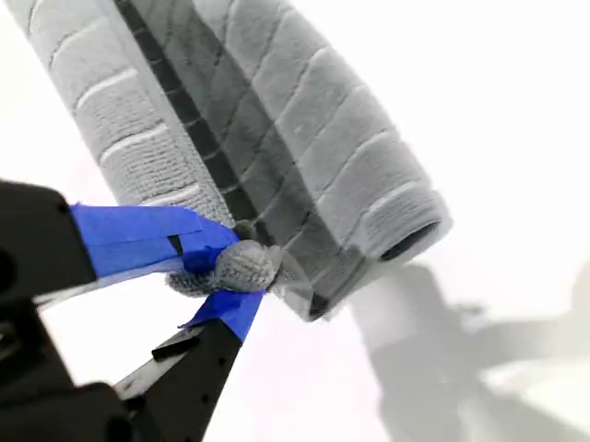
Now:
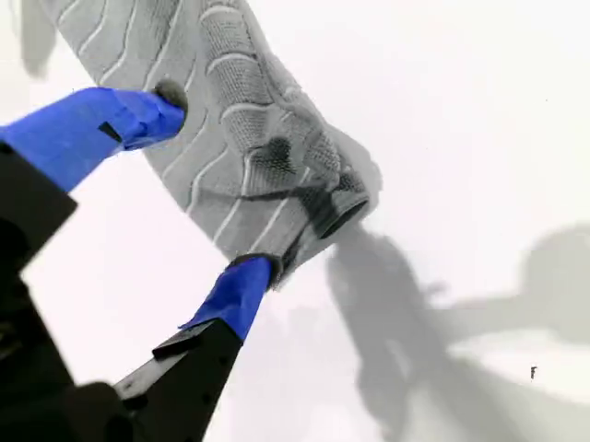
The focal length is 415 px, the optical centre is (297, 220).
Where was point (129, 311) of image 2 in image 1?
[174, 325]
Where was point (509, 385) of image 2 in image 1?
out of view
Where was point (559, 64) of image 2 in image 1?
out of view
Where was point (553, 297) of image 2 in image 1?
out of view
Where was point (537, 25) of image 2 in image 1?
out of view
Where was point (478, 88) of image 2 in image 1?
out of view
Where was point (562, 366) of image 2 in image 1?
out of view
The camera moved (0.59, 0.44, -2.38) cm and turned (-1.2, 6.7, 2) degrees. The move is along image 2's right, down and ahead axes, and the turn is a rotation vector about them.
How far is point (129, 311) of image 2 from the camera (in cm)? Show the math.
In image 1: (174, 325)
Lens distortion: small
Without the rotation = (174, 325) rotated by (1.2, -6.7, -2) degrees = (124, 325)
Shift in y = 325 − 311 = 14 px
Pixels from centre = 325 − 220 = 105 px
Depth = (focal length × move down − pixels from centre × move ahead) ÷ shift = (415 × 0.44 − 105 × (-2.38)) ÷ 14 = (182.6 − (-249.9)) ÷ 14 = 432.5 ÷ 14 = 30.9 cm
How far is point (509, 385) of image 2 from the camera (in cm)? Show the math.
In image 1: out of view, so can't triangulate
Estimated depth ≈ 18.7 cm
